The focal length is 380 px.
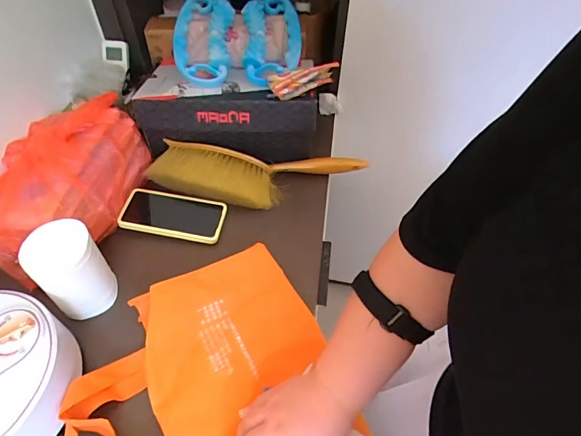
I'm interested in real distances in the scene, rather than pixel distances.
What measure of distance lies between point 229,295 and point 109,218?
0.232m

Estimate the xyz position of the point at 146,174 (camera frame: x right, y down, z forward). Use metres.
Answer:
(-0.253, -0.077, 0.653)

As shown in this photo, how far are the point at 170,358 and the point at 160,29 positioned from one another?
61.6 cm

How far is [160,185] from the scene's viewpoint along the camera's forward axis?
664 millimetres

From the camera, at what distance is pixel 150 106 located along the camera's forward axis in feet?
2.049

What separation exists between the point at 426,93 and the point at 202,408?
828mm

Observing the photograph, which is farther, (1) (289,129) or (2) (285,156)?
(2) (285,156)

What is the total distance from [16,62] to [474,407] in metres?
0.913

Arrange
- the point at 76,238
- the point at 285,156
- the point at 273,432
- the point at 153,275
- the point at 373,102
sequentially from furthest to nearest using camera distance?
the point at 373,102
the point at 285,156
the point at 153,275
the point at 76,238
the point at 273,432

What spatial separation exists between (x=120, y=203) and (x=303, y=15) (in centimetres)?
53.2

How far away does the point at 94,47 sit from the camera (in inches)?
29.38

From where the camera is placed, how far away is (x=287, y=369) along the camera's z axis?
475 mm

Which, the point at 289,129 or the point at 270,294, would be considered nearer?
the point at 270,294

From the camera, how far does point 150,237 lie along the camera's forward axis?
0.607m

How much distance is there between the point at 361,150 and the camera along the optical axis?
0.934 metres

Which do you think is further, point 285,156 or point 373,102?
point 373,102

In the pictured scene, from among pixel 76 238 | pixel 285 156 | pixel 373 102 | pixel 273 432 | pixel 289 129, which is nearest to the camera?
pixel 273 432

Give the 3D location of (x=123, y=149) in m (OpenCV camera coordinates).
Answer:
(-0.275, -0.113, 0.607)

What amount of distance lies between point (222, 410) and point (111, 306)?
223 millimetres

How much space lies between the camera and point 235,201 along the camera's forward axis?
657 mm

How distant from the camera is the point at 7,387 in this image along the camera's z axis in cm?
37.4

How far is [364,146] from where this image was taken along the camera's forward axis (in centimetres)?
93.2

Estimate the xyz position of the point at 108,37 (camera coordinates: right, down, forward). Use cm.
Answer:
(-37.8, -37.5, 76.5)
